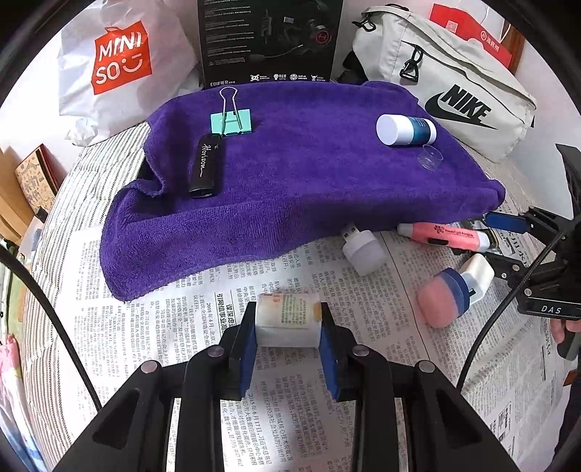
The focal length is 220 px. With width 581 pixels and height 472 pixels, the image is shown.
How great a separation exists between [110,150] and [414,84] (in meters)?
0.45

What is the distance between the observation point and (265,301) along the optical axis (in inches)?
4.15

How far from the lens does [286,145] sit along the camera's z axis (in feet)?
0.64

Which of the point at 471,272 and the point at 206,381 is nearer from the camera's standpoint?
the point at 206,381

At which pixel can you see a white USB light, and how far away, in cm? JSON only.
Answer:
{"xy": [362, 248], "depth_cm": 12.9}

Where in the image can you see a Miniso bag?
(119, 62)

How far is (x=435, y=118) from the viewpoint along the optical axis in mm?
252

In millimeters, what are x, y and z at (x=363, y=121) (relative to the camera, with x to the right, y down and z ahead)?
(96, -165, 233)

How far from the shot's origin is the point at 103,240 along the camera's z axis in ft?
0.36

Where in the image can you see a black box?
(270, 40)

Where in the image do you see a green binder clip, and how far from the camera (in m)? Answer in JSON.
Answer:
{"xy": [231, 122], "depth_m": 0.196}

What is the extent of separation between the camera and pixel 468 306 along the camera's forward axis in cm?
11.5

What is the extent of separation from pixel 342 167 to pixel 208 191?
0.377 ft

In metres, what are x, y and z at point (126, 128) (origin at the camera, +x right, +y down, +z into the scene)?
(-0.240, -0.186, 0.230)

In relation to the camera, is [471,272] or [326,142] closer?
[471,272]

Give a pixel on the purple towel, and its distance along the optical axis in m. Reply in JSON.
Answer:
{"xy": [290, 174], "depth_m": 0.175}

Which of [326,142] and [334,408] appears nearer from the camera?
[334,408]

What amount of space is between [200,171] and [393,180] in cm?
16.7

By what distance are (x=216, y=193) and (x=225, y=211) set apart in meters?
0.06

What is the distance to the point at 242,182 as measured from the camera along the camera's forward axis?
17.0 cm

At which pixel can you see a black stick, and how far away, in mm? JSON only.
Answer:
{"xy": [204, 166], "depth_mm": 163}

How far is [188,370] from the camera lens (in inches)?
2.57

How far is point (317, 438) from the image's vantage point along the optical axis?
0.291 feet
